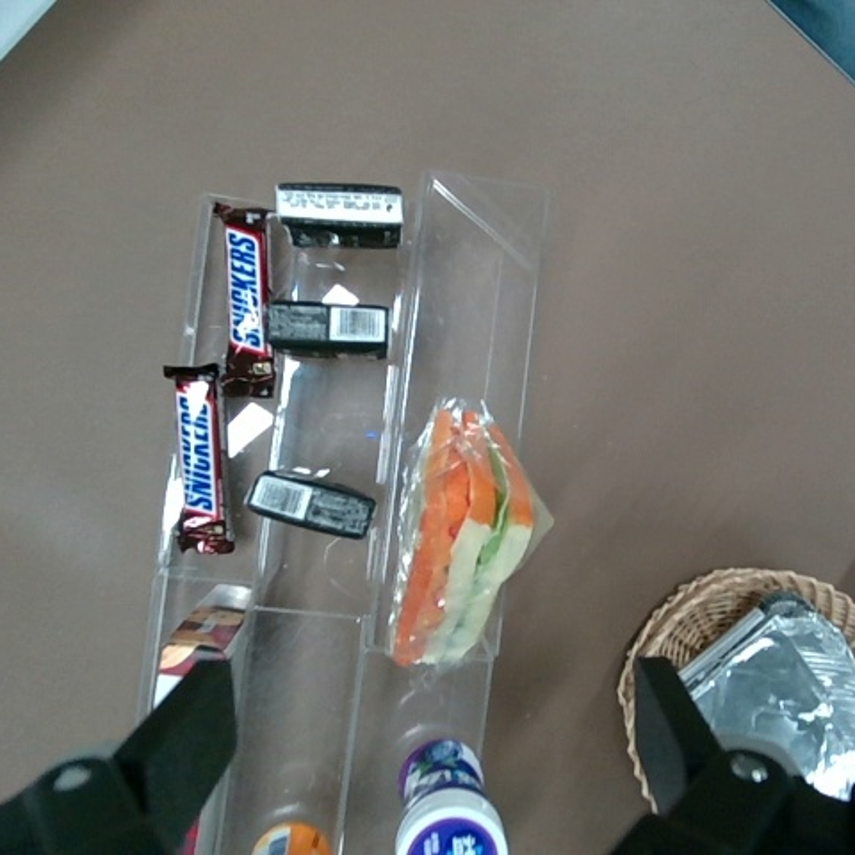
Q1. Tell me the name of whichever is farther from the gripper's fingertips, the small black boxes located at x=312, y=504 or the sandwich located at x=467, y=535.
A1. small black boxes

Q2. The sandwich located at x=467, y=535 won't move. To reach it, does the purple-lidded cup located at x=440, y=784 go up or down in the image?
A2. up

